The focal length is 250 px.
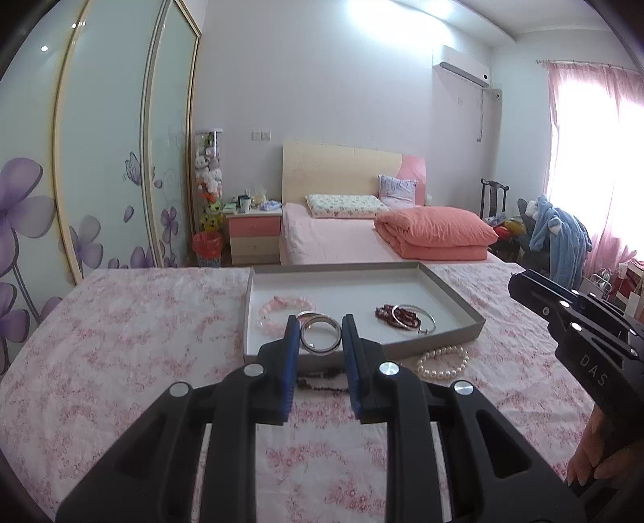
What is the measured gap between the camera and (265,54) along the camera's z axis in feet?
5.354

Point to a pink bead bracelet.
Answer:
(272, 306)

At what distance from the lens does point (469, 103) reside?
213.2cm

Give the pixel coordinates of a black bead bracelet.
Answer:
(322, 381)

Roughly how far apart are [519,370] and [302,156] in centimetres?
219.0

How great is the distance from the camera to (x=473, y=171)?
251.2 cm

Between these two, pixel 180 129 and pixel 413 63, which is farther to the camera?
pixel 413 63

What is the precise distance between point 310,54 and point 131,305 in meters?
2.459

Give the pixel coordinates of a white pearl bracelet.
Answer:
(442,362)

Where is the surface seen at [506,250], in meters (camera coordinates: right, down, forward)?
(1.858, -0.121, 1.974)

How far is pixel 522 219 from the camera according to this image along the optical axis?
67.86 inches

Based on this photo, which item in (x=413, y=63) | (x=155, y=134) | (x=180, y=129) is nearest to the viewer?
(x=155, y=134)

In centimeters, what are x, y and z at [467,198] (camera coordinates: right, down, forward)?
(183.4, -79.8, 264.7)

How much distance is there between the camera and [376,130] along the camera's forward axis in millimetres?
2143

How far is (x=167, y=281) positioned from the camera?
1.319ft

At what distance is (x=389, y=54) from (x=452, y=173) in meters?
1.528

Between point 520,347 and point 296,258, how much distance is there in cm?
111.9

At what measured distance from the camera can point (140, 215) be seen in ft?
3.826

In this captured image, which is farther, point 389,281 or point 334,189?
point 334,189

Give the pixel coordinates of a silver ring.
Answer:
[320, 345]

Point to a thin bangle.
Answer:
(407, 316)

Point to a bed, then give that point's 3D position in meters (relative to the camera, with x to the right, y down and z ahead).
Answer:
[362, 241], at (0.256, -0.132, 1.516)

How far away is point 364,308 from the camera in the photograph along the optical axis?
372mm
